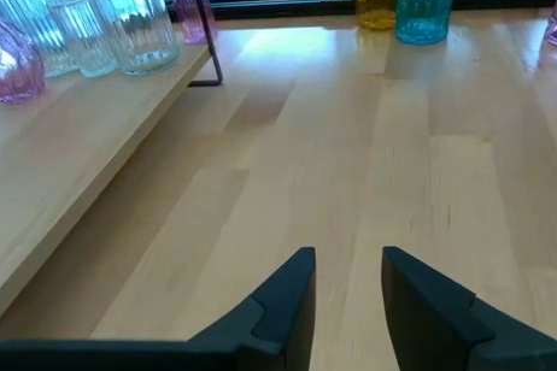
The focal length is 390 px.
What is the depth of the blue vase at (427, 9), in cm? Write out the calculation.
Physical size ~ 6.0 cm
Endpoints: (397, 9), (450, 9)
Size in the image = 450 - 397 = 53 px
Distance = focal length * physical size / size in the image = 390 * 6.0 / 53 = 44.2 cm
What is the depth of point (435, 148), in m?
0.312
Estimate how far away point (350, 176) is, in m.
0.299
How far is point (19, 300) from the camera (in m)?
0.245
